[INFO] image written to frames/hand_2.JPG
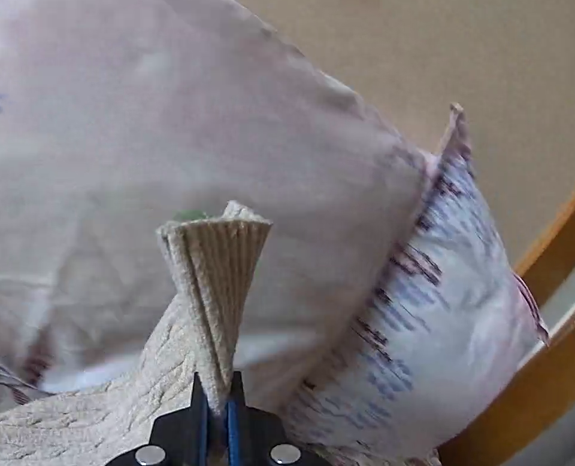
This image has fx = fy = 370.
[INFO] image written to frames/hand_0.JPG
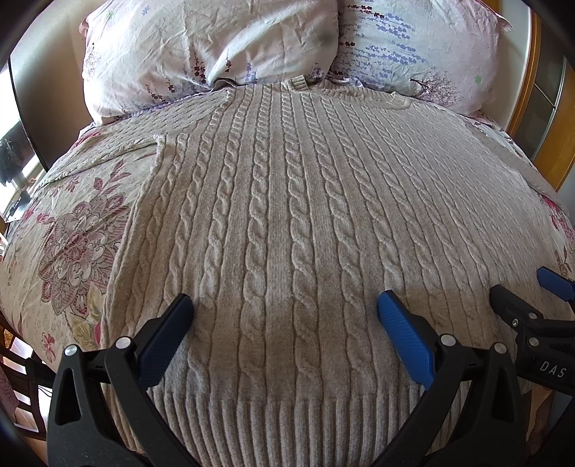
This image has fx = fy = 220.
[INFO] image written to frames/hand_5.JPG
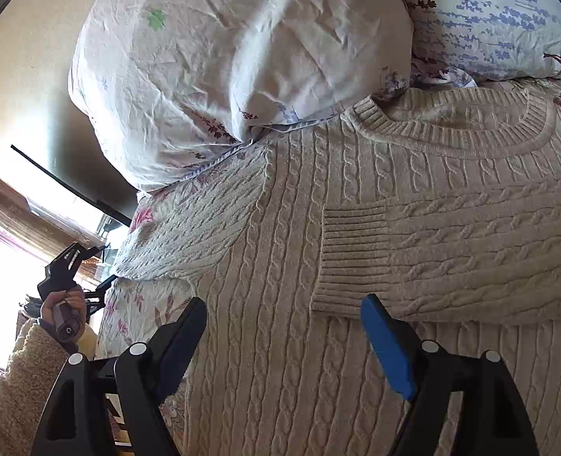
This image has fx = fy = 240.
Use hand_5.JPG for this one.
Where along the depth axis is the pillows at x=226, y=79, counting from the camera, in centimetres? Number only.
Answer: 20.8
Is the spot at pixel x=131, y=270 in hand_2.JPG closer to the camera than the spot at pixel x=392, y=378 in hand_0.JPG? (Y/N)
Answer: N
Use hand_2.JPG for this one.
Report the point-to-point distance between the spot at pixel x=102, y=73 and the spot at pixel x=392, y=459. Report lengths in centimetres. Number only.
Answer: 61.3
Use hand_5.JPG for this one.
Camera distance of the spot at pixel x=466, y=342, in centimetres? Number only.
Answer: 8.6
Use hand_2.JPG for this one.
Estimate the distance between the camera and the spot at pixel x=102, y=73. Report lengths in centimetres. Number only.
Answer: 15.9
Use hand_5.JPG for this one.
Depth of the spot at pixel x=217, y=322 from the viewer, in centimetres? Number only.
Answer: 18.5
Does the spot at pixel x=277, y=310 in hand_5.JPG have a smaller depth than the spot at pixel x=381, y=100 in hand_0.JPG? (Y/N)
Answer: Y
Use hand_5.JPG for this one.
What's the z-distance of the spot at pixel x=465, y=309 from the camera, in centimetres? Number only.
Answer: 9.4
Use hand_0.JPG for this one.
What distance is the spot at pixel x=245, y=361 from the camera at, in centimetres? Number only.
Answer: 8.7
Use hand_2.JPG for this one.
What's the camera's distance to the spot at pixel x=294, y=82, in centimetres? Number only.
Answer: 22.6
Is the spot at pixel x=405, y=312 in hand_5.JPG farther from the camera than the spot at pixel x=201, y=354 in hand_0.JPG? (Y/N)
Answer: Y
